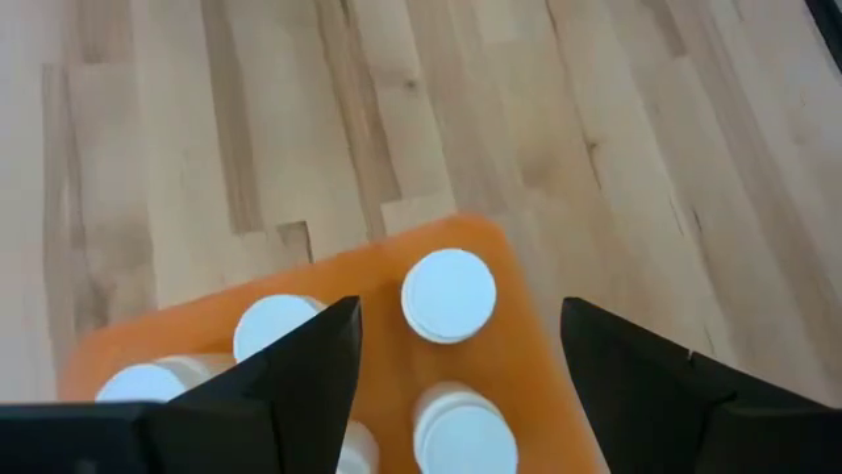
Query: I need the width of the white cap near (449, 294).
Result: 1.5 inches
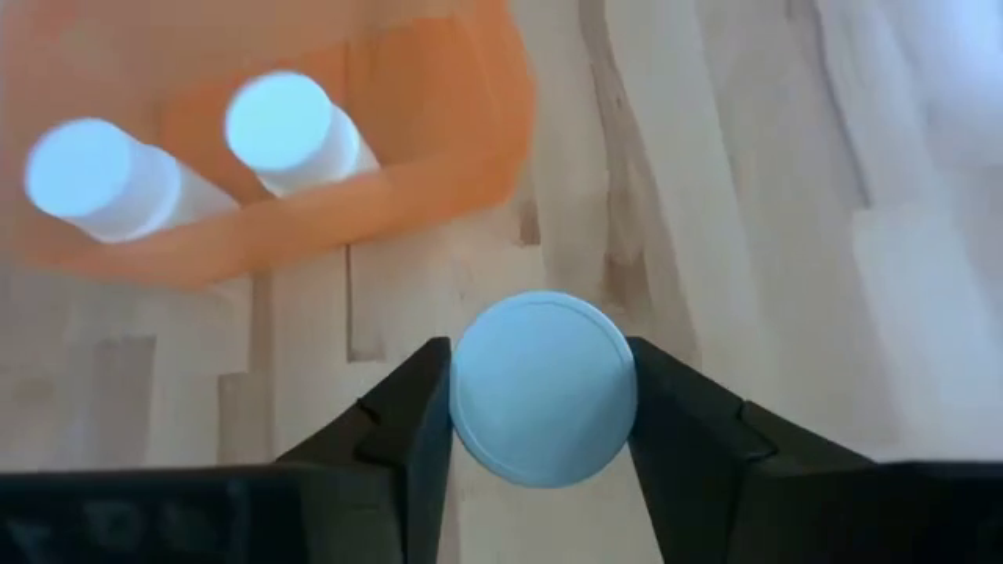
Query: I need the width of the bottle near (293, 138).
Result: 1.7 inches
